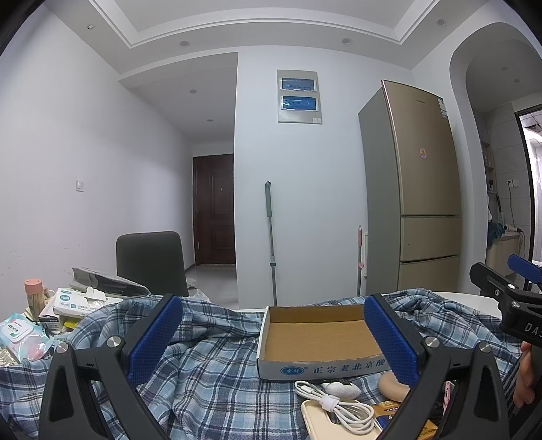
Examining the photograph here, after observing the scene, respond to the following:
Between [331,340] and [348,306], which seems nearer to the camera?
[331,340]

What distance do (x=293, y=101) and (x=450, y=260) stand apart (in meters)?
1.561

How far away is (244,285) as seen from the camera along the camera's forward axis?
148.6 centimetres

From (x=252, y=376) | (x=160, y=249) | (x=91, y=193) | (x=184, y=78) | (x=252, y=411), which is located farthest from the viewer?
(x=184, y=78)

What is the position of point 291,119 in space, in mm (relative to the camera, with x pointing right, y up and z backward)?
(148, 749, -1486)

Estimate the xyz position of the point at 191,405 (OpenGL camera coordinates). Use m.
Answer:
(-0.096, -0.218, -0.174)

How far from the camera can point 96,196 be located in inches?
57.11

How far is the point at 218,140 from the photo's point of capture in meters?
4.076

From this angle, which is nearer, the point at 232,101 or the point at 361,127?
the point at 361,127

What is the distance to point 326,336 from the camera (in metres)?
0.363

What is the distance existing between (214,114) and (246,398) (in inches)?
131.48

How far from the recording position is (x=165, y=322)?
0.276 feet

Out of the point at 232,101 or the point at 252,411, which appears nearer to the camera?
the point at 252,411

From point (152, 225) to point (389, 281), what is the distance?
2.669 metres

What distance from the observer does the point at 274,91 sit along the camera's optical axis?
1.480m

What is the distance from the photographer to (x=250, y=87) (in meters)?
1.480

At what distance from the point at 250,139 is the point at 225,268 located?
295.6 centimetres

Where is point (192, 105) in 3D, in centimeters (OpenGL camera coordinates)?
(-105.6, 155.7, -251.8)

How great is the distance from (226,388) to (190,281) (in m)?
3.174

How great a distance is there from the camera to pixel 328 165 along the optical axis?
4.899 ft

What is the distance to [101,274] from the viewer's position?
1.325 feet

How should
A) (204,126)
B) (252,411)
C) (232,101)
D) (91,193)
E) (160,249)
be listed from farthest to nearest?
(204,126) → (232,101) → (91,193) → (160,249) → (252,411)

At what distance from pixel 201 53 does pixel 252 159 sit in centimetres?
119.9
